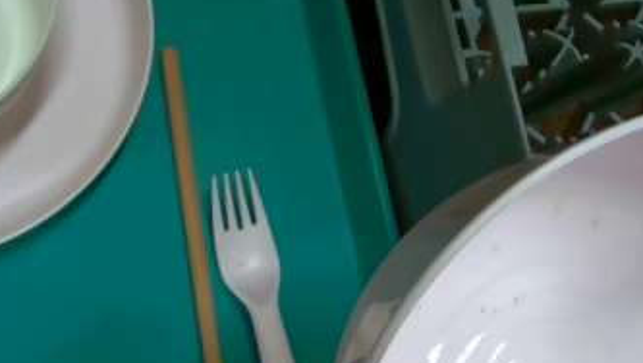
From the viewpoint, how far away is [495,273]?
12.1cm

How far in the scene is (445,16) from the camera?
0.24 metres

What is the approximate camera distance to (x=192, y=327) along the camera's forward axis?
0.833 ft

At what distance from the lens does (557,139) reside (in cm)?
32.7

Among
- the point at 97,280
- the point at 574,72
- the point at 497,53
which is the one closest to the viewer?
the point at 497,53

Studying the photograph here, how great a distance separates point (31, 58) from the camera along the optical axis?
0.23 meters

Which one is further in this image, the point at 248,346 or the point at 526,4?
the point at 526,4

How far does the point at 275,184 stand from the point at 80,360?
10.7 centimetres

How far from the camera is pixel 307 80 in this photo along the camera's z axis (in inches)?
11.51

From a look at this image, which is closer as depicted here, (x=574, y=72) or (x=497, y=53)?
(x=497, y=53)

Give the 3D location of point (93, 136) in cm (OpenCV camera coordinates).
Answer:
(-8.9, -1.7, 25.0)

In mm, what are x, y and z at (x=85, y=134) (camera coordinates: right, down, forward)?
(-93, -18, 251)

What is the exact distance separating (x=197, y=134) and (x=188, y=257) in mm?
53

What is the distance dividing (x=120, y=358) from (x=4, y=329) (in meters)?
0.04

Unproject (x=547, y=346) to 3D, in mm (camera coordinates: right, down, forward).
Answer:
(47, 35, 128)

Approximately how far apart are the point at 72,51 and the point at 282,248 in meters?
0.12

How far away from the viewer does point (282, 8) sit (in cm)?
29.6

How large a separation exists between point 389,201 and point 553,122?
106 mm

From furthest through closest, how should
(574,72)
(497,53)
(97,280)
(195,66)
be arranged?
(574,72), (195,66), (97,280), (497,53)

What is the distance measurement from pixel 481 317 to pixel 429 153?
0.14 metres

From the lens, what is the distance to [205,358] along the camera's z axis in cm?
25.1

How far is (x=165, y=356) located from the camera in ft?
0.82
